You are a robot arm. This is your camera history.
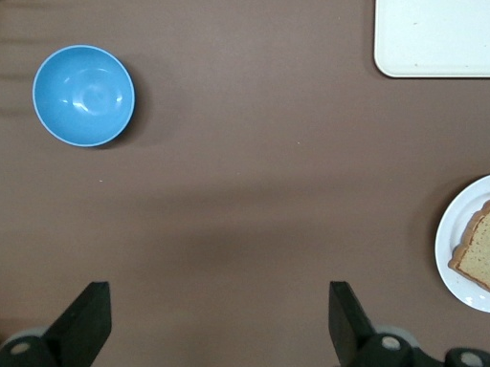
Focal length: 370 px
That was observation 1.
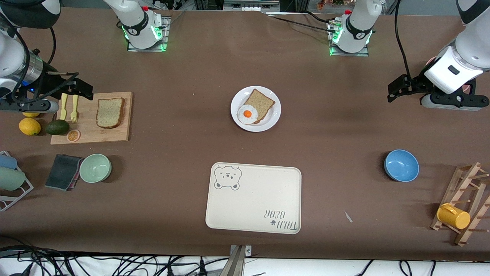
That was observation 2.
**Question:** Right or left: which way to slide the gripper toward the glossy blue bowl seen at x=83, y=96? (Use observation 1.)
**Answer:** Left

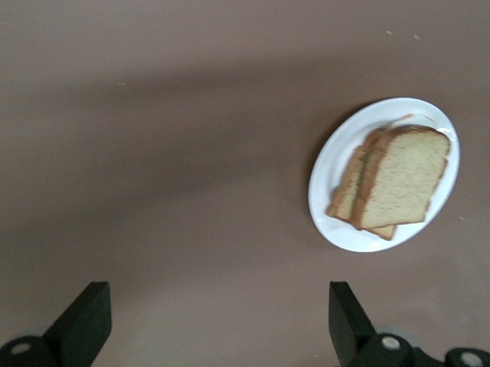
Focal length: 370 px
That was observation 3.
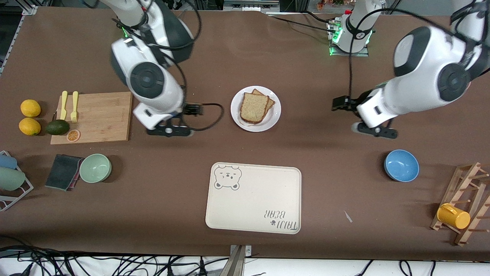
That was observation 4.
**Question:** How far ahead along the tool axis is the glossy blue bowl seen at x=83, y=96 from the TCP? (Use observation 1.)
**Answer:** 37.4cm

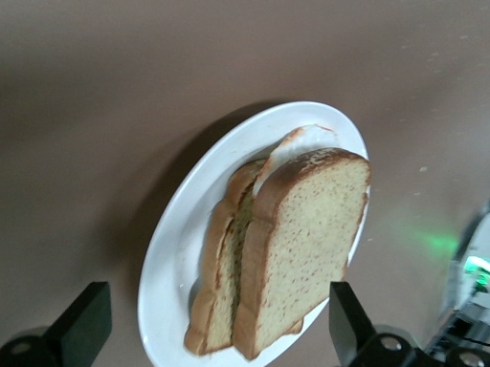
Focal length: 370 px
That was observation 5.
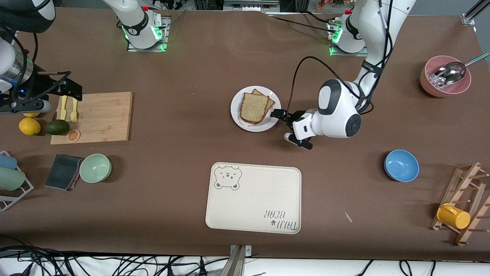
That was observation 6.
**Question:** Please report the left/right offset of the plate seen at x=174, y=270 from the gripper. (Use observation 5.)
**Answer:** 3.4cm to the left

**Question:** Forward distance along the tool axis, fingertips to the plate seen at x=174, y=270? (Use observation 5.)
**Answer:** 6.9cm

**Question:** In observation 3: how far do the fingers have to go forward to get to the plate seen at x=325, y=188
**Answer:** 31.6cm

